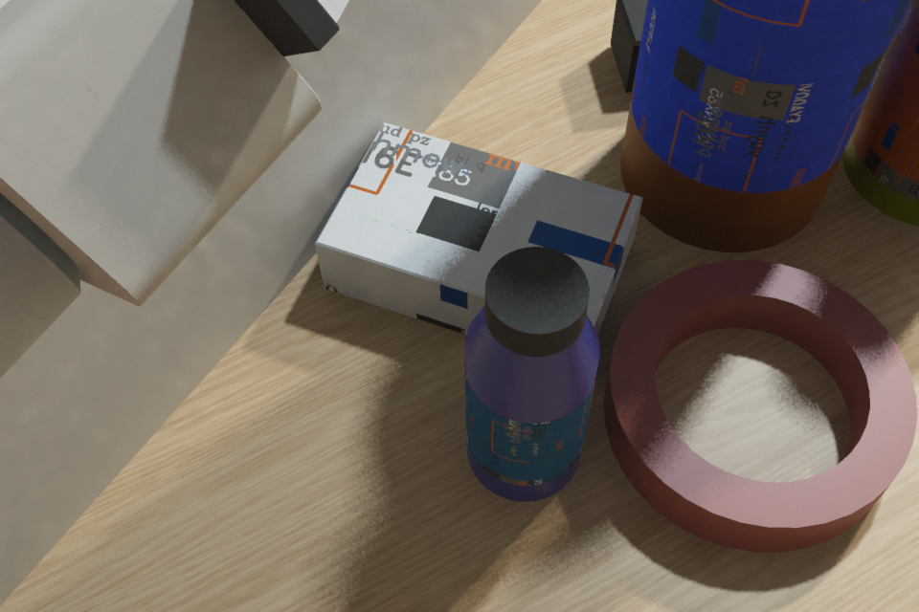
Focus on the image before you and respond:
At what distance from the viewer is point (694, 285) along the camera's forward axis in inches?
16.13

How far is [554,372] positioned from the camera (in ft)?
1.046

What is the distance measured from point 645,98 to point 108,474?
0.803 feet

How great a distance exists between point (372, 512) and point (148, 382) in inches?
3.65

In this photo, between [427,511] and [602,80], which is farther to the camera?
[602,80]

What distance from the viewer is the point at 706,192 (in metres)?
0.419

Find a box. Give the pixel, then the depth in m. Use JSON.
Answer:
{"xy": [459, 223], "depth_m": 0.416}

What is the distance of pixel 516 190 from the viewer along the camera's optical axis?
16.71 inches

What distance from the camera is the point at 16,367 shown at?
1.044 ft

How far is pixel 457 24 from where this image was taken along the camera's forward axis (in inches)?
18.14

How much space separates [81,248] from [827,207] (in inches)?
14.30

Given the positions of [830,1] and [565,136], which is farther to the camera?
[565,136]

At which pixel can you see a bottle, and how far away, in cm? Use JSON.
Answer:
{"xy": [529, 375], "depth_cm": 31.9}

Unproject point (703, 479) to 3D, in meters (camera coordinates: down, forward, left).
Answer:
(0.059, 0.367, -0.083)

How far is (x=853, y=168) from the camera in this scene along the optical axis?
46.1 centimetres

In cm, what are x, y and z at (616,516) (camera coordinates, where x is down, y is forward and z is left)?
(7.6, 38.6, -5.6)

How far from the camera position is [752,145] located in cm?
39.1

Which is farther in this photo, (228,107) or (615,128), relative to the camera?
(615,128)

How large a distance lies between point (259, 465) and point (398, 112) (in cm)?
15.8
